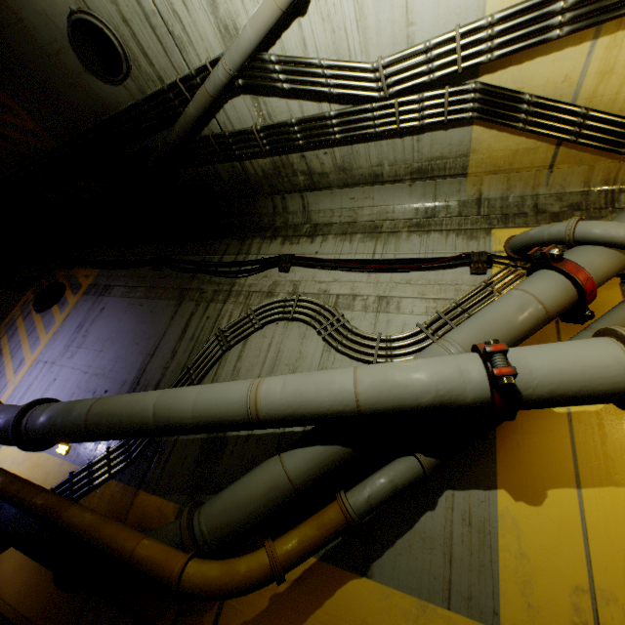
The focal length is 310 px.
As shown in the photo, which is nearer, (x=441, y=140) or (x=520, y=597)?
(x=520, y=597)

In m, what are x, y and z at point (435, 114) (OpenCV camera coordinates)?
(1.59, -2.56, 4.05)

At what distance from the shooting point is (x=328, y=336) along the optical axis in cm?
440

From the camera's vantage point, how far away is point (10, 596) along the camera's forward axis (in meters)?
3.88

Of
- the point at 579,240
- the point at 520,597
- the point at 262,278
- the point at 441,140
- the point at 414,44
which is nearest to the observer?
the point at 520,597

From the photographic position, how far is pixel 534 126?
12.8ft

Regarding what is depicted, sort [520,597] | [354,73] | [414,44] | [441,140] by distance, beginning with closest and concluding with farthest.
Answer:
[520,597], [414,44], [354,73], [441,140]

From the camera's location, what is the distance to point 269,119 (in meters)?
4.79

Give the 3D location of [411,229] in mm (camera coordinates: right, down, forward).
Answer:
(1618, -1363, 5102)

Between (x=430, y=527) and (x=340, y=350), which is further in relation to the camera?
(x=340, y=350)

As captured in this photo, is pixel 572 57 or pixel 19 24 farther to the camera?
pixel 19 24

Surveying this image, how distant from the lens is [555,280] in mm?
3174

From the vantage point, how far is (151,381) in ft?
16.5

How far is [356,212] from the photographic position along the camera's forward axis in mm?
5625

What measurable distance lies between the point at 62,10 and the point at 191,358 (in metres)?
5.10

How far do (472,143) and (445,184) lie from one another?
694 mm

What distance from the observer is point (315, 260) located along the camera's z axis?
207 inches

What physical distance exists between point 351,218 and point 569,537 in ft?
16.2

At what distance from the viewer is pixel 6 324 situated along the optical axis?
7273 millimetres

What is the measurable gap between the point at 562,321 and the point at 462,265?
1370mm

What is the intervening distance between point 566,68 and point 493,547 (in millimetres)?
4973

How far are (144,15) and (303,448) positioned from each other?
5636mm

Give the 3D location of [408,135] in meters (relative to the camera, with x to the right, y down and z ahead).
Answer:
(1.37, -2.53, 4.46)
